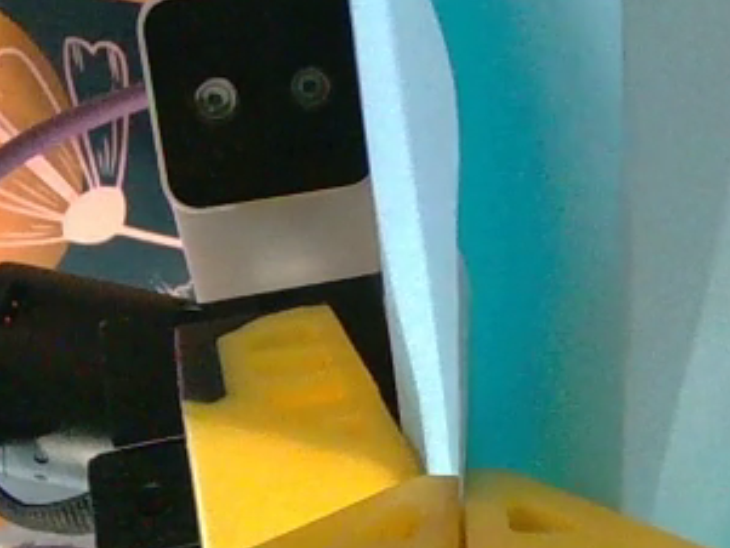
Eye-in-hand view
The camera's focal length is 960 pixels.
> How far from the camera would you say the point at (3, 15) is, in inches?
26.6 inches.
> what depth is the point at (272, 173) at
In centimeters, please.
19.1 centimeters.
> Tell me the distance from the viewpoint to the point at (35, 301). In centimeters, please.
25.7 centimeters.
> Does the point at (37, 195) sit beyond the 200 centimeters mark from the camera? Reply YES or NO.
NO.
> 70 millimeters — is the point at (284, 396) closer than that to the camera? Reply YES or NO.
NO.
